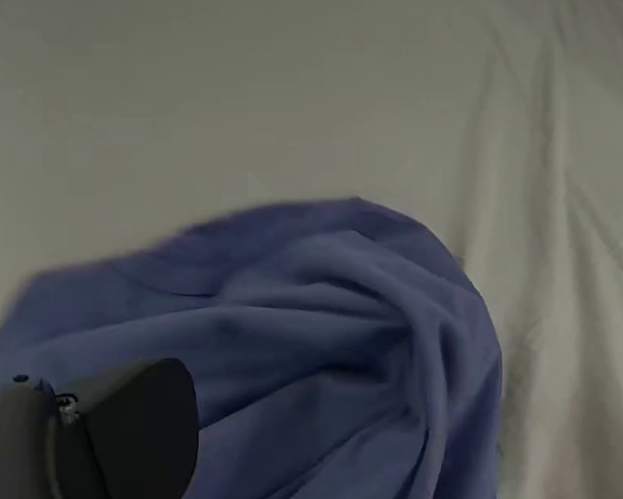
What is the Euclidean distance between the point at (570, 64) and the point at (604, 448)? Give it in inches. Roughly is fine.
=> 20 inches
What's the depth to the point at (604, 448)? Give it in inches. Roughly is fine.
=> 10 inches
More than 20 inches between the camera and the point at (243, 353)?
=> nope
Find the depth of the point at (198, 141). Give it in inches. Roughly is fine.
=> 16 inches
